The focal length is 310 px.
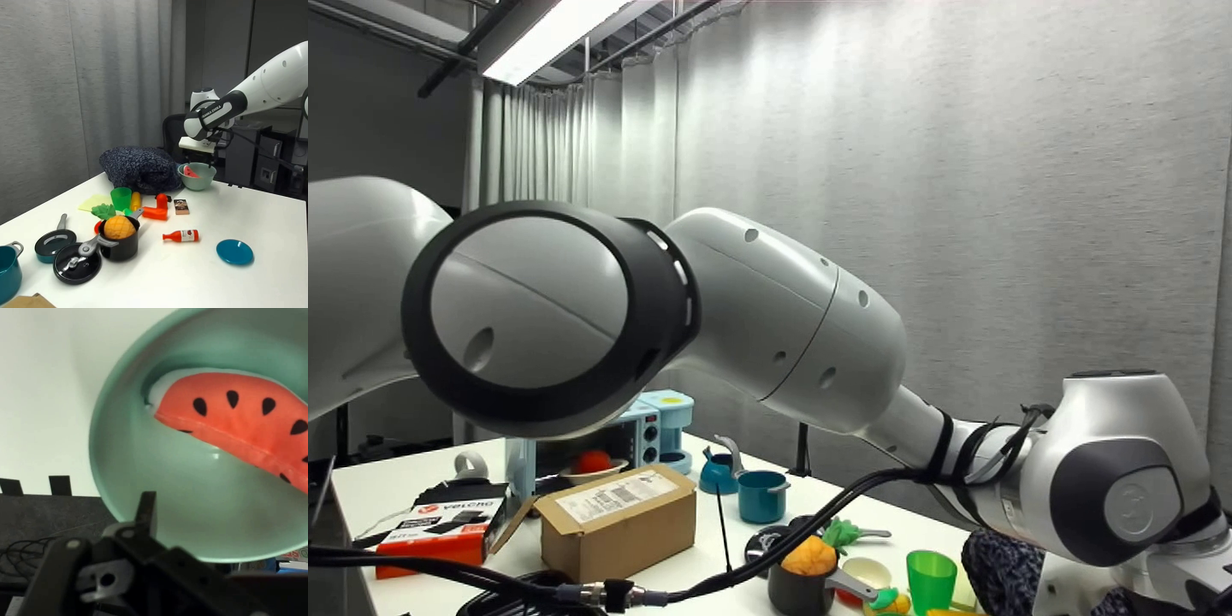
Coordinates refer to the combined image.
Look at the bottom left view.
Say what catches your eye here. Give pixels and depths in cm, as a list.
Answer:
- bowl (182, 492): 22.5 cm
- toy (255, 432): 18.5 cm

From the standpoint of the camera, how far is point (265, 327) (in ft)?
0.56

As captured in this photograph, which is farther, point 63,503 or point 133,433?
point 63,503

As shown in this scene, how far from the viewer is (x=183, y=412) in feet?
0.60

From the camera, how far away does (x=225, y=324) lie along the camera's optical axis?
0.17 metres

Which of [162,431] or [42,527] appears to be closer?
[162,431]

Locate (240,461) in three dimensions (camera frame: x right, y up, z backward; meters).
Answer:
(0.067, 0.001, -0.237)

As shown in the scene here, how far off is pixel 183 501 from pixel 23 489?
0.490ft

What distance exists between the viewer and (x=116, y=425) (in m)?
0.17

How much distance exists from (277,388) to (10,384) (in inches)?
7.15

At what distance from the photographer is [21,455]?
0.27 m

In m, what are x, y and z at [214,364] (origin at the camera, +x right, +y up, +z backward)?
(0.039, 0.063, -0.200)

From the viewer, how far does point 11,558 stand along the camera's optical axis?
4.758 ft

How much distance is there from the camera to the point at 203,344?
0.19m

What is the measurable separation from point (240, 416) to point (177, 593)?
0.414 ft

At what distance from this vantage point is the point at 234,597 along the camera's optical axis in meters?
0.07

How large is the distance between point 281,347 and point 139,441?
0.11m

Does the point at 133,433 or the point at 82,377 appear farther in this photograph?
the point at 82,377
